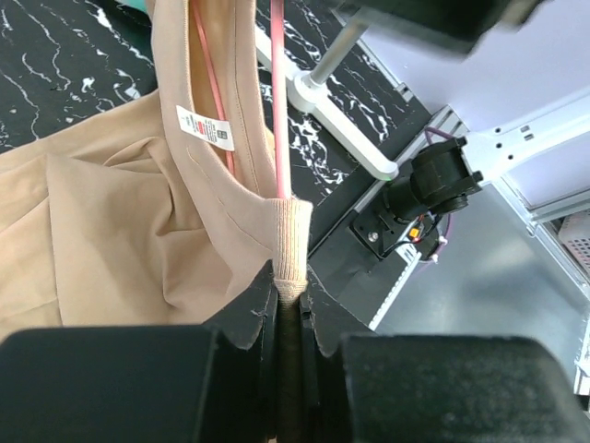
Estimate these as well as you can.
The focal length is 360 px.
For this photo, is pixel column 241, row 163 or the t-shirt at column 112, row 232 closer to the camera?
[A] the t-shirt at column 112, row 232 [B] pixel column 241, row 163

B

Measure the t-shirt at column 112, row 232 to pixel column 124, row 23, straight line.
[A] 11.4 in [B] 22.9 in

A

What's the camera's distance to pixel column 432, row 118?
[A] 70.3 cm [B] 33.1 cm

A

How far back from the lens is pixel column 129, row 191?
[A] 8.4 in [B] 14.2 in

B

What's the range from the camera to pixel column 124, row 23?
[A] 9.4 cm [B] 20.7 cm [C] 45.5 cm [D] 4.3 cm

C

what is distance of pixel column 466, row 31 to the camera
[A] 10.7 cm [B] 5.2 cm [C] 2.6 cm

A

